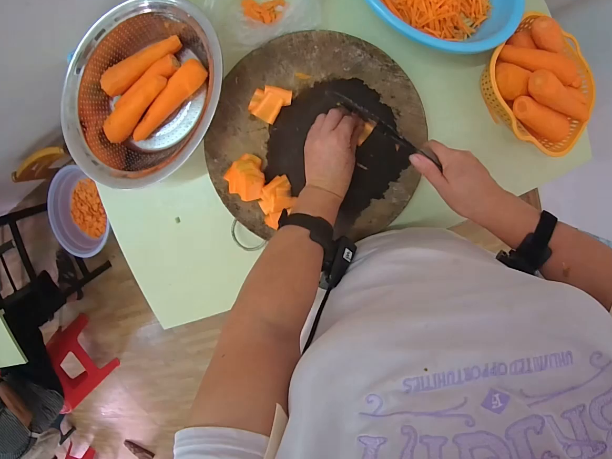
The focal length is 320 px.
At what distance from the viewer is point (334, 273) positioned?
1.320ft

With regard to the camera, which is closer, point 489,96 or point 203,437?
point 203,437

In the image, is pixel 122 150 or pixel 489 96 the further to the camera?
pixel 122 150

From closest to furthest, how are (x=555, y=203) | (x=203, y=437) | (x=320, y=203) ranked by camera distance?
(x=203, y=437)
(x=320, y=203)
(x=555, y=203)

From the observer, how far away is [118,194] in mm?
534

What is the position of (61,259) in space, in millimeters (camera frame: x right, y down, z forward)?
(-1192, 175, 1226)

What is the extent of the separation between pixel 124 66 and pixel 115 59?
49mm

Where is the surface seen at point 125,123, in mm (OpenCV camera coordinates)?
(-302, -163, 449)

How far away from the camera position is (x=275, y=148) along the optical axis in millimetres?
473

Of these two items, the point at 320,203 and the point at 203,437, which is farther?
the point at 320,203

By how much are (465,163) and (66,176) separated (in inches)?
45.58

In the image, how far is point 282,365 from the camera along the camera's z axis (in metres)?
0.25

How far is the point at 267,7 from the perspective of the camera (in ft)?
1.42

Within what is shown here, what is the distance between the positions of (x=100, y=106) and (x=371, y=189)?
49.8 cm

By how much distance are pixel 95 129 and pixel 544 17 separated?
79.8cm

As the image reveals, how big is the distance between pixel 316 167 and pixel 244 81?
0.18 meters

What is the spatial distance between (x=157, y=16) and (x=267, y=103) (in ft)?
0.81

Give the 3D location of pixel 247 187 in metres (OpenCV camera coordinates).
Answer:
(-0.084, -0.058, 0.451)

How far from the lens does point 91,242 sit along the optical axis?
3.227 feet

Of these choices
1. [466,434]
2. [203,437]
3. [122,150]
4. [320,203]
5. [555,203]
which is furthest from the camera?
[555,203]

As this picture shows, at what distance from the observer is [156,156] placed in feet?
1.66

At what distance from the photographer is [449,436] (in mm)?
138

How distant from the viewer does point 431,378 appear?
0.533 feet
